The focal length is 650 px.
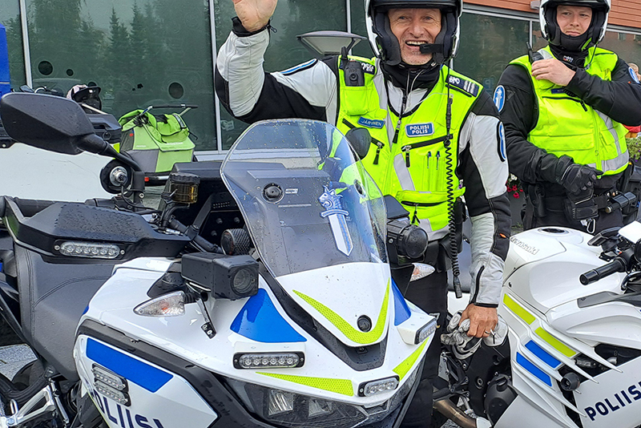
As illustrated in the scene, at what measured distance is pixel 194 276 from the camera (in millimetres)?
1344

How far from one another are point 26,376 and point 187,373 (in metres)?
1.36

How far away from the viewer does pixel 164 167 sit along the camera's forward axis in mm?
6038

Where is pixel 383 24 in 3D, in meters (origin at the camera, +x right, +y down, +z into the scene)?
(0.22, -0.66, 2.25)

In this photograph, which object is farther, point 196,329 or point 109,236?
point 109,236

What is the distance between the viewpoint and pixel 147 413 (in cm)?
141

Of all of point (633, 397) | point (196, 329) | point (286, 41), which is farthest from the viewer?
point (286, 41)

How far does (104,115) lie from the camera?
10.3ft

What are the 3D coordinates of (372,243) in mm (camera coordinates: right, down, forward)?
(124, 70, 1554)

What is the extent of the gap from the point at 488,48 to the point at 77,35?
6.48 m

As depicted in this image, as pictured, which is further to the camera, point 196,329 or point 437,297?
point 437,297

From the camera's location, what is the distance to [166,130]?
21.2ft

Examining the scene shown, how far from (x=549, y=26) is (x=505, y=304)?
1486mm

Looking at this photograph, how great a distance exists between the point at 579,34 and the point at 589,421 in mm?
1861

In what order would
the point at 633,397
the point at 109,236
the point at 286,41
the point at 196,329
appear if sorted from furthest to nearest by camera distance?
the point at 286,41 > the point at 633,397 > the point at 109,236 > the point at 196,329

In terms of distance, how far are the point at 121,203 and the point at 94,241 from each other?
48 centimetres

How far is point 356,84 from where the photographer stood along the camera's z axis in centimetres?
218

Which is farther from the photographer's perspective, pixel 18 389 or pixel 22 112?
pixel 18 389

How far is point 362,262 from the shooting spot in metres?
1.46

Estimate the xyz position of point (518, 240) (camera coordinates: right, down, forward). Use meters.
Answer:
(0.81, 0.11, 2.65)

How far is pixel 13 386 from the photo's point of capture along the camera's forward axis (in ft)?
7.67

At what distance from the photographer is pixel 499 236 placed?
2.24 m

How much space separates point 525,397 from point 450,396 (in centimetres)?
38
